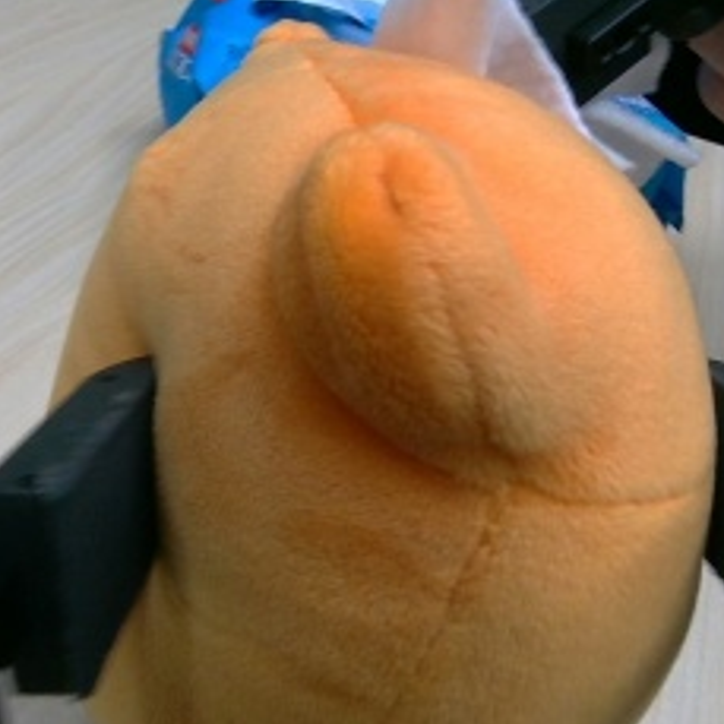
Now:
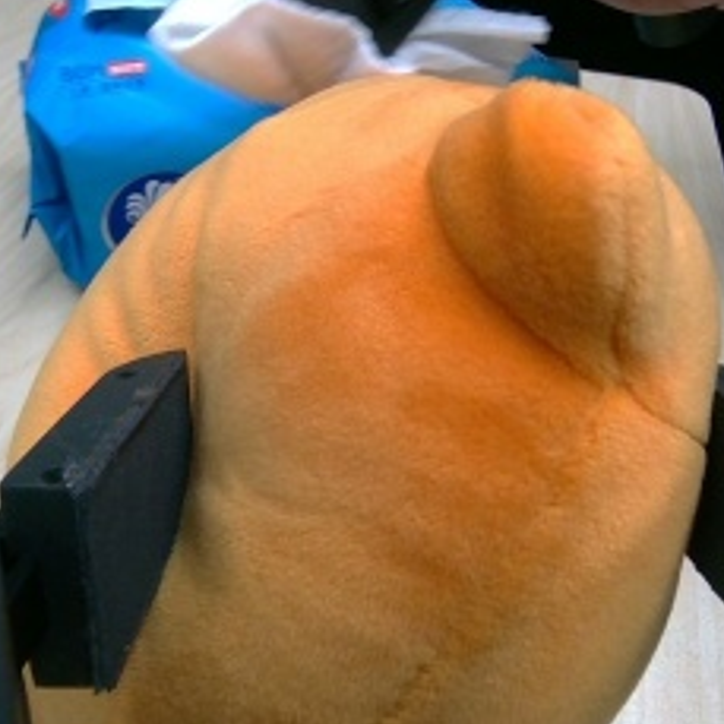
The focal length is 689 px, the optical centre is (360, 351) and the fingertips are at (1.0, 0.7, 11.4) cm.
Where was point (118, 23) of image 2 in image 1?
[279, 11]
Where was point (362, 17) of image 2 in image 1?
[560, 53]
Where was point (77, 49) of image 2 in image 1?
[242, 30]
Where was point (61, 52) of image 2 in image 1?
[227, 31]
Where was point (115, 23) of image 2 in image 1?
[276, 11]
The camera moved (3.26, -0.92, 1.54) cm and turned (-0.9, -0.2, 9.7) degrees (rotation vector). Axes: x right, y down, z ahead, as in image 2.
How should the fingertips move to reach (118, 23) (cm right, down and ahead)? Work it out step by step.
Same point in image 1: (279, 11)
Lens distortion: small
With the camera's turn undone = (279, 11) rotated by (0.9, 0.2, -9.7) degrees = (223, 16)
Shift in x = 223 - 118 = 105 px
Pixels from centre = 223 - 360 = -137 px
Depth = (focal length * move right - pixels from centre * move ahead) / shift = (689 * 3.26 - (-137) * 1.54) / 105 = (2246.14 - (-210.98)) / 105 = 2457.12 / 105 = 23.4 cm
Right of the camera = (x - centre x) * depth / focal length = (118 - 360) * 23.4 / 689 = -8.2 cm
Down from the camera = (y - centre y) * depth / focal length = (23 - 351) * 23.4 / 689 = -11.1 cm
From the fingertips = (right, down, depth) - fingertips = (-8.2, -11.1, 23.4) - (1.0, 0.7, 11.4) = (-9.2, -11.8, 12.0) cm
Between the fingers? no
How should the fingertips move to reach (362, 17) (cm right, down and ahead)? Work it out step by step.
Same point in image 1: (560, 53)
Lens distortion: small
With the camera's turn undone = (560, 53) rotated by (0.9, 0.2, -9.7) degrees = (510, 10)
Shift in x = 510 - 362 = 148 px
Pixels from centre = 510 - 360 = 150 px
Depth = (focal length * move right - pixels from centre * move ahead) / shift = (689 * 3.26 - 150 * 1.54) / 148 = (2246.14 - 231) / 148 = 2015.14 / 148 = 13.6 cm
Right of the camera = (x - centre x) * depth / focal length = (362 - 360) * 13.6 / 689 = 0.0 cm
Down from the camera = (y - centre y) * depth / focal length = (17 - 351) * 13.6 / 689 = -6.6 cm
From the fingertips = (right, down, depth) - fingertips = (0.0, -6.6, 13.6) - (1.0, 0.7, 11.4) = (-1.0, -7.3, 2.2) cm
Between the fingers? no
